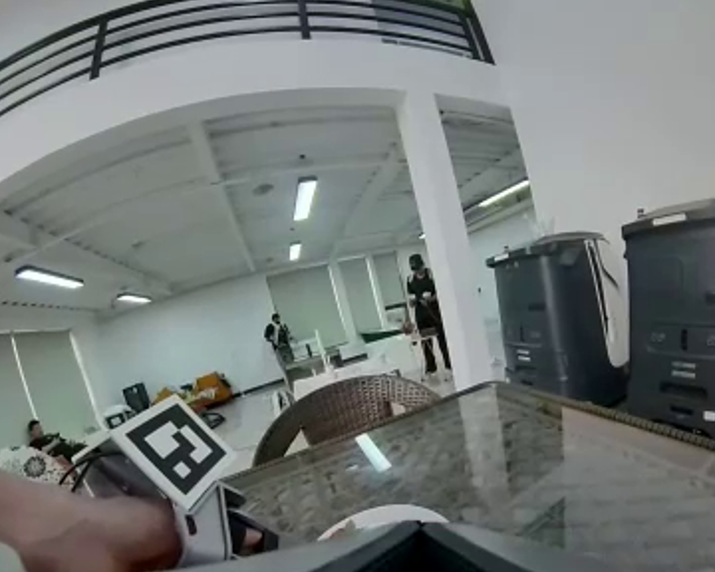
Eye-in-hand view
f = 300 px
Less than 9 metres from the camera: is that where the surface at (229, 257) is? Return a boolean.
true
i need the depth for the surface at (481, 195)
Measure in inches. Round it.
about 185 inches
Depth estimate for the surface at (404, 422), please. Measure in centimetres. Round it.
about 49 centimetres
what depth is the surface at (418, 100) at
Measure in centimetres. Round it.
about 202 centimetres
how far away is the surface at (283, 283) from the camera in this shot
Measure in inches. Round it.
about 198 inches
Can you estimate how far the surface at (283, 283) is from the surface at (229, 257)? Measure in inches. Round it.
about 37 inches
